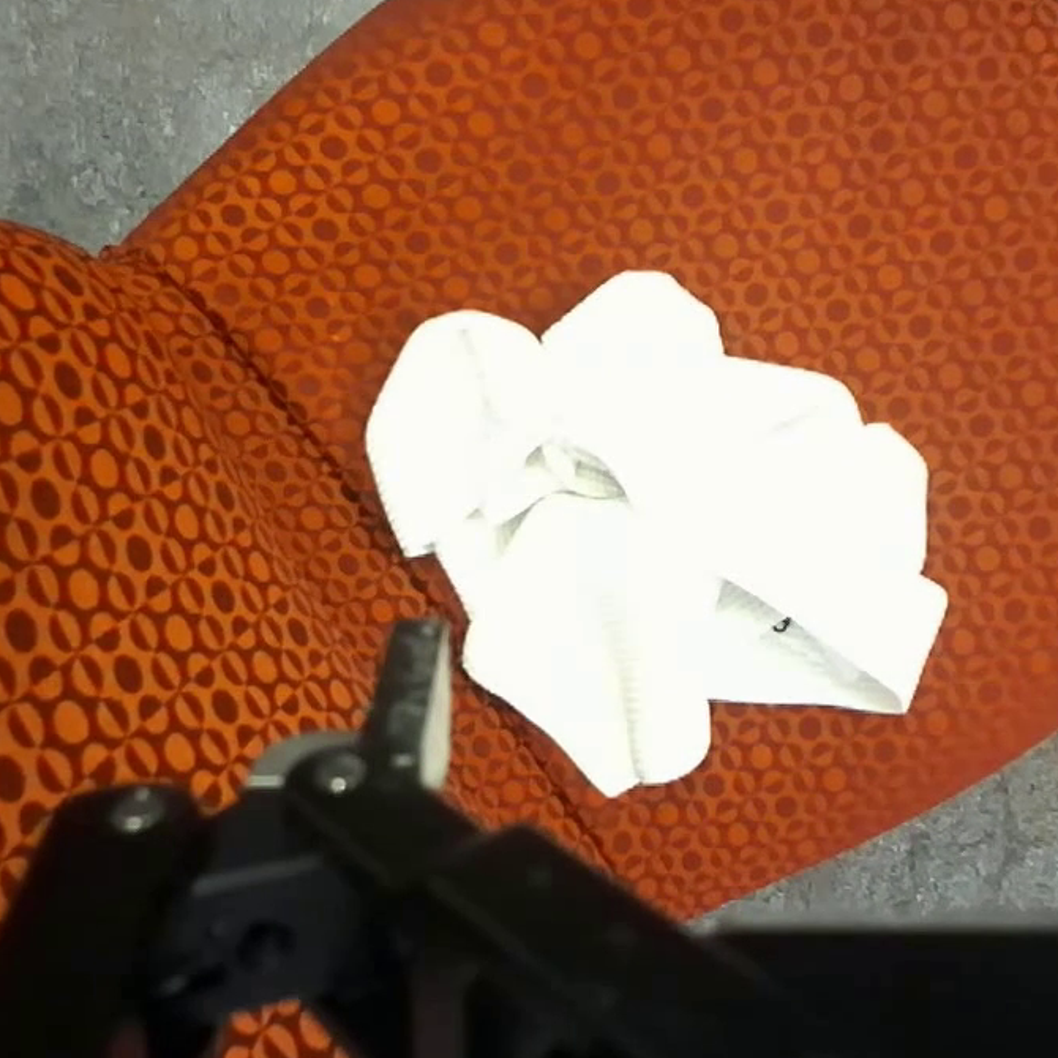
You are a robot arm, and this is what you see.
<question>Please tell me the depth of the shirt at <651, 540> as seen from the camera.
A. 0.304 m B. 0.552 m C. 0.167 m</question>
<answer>B</answer>
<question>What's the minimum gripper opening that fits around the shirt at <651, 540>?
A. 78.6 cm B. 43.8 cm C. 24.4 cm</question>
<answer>C</answer>
